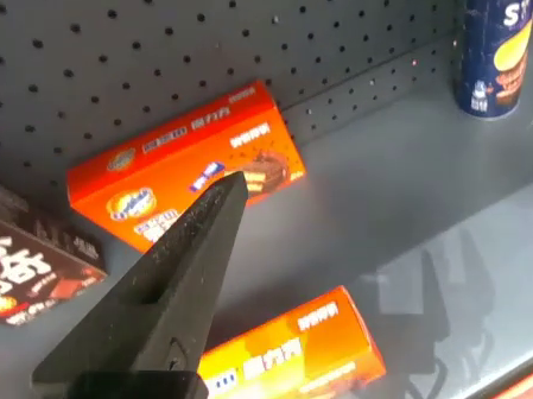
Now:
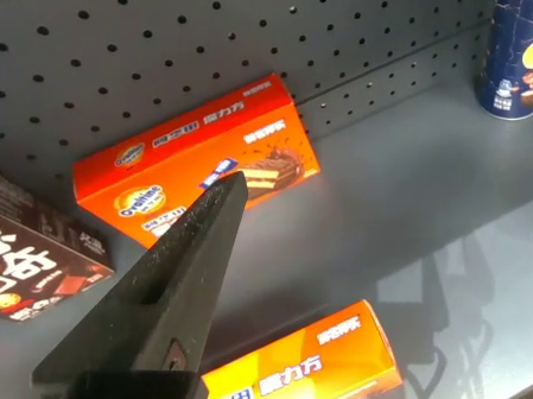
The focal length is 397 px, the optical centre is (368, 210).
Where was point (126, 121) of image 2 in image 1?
[117, 129]
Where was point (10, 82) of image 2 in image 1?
[6, 92]
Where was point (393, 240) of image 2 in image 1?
[377, 237]
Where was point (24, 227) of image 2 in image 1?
[19, 230]
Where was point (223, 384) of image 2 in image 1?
[209, 368]
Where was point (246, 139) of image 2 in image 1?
[232, 143]
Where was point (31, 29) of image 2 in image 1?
[26, 42]
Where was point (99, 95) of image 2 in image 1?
[91, 104]
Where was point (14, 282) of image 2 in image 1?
[11, 285]
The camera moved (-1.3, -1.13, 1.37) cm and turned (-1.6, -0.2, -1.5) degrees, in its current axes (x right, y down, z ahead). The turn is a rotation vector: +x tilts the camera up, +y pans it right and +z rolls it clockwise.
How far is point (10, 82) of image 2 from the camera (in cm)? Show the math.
In image 1: (6, 92)
Lens distortion: small
Without the rotation = (6, 92) rotated by (1.6, 0.2, 1.5) degrees = (9, 71)
Parallax in y = 71 - 82 = -11 px
Pixels from centre = 71 - 210 = -139 px
Depth = (focal length * move down - pixels from centre * move ahead) / parallax = (397 * (-1.13) - (-139) * 1.37) / (-11) = (-448.61 - (-190.43)) / (-11) = -258.18 / (-11) = 23.5 cm
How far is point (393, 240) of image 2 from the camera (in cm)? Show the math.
In image 1: (377, 237)
Lens distortion: small
Without the rotation = (377, 237) rotated by (1.6, 0.2, 1.5) degrees = (378, 226)
Parallax in x = 378 - 393 = -15 px
Pixels from centre = 378 - 368 = 10 px
Depth = (focal length * move right - pixels from centre * move ahead) / parallax = (397 * (-1.3) - 10 * 1.37) / (-15) = (-516.1 - 13.7) / (-15) = -529.8 / (-15) = 35.3 cm
